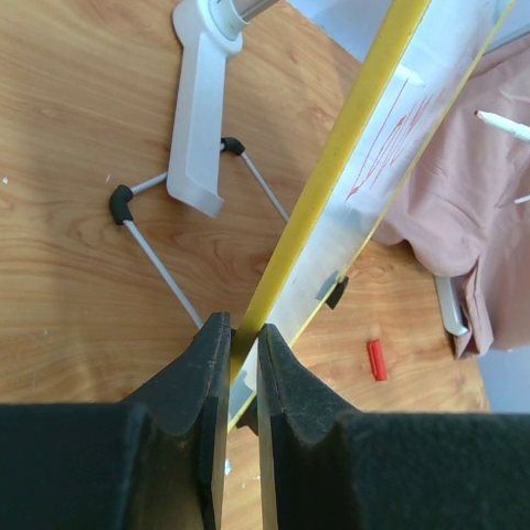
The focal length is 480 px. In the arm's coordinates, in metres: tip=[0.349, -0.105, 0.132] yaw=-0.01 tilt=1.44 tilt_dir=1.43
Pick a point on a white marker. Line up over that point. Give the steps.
White marker: at (508, 126)
Going straight down, the gripper lands at: (50, 393)
Offset right in the picture ≈ 0.198 m
Offset up in the picture ≈ 0.198 m
Picture right, in the arm's axes = (cos(yaw), sin(yaw)) = (cos(-0.01), sin(-0.01)) = (1.000, -0.010)
Picture up, in the arm's axes = (-sin(yaw), cos(yaw)) = (0.010, 1.000)
Move = offset right × picture right + offset up × picture up = 0.198 × (1.000, -0.010) + 0.198 × (0.010, 1.000) = (0.200, 0.196) m
Target = tip + move = (0.349, -0.105) + (0.200, 0.196) = (0.549, 0.091) m
Distance to move = √(0.200² + 0.196²) = 0.280 m
Lined up before moving (within 0.02 m)? 0.280 ≥ 0.02, so no
